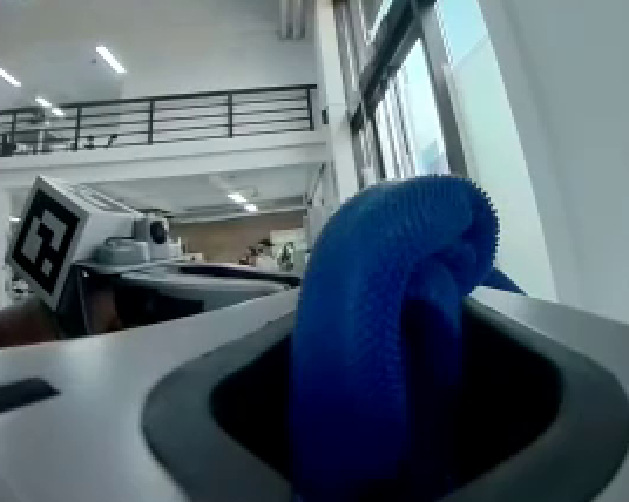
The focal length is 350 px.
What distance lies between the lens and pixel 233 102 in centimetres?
479.1

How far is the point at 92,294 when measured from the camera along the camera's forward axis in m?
0.224

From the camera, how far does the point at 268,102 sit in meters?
4.789

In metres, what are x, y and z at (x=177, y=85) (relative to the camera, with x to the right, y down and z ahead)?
(-2.069, -2.207, 4.698)

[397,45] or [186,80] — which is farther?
[186,80]

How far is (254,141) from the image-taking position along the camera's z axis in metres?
4.728

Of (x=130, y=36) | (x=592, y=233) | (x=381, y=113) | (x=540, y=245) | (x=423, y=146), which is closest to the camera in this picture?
(x=592, y=233)

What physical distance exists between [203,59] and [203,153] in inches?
53.62

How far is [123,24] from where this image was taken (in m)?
4.229

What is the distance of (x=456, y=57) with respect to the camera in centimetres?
157.3

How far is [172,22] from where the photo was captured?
430.7cm

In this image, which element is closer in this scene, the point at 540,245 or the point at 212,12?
the point at 540,245

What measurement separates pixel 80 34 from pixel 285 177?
368.1 cm

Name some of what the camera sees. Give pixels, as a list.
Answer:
- cloth [393, 273]

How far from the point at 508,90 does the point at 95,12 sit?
576.9 centimetres

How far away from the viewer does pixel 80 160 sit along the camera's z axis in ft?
15.554

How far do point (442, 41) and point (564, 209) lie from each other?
1.467 m

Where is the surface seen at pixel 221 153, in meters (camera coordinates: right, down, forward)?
(-1.289, -1.251, 4.763)
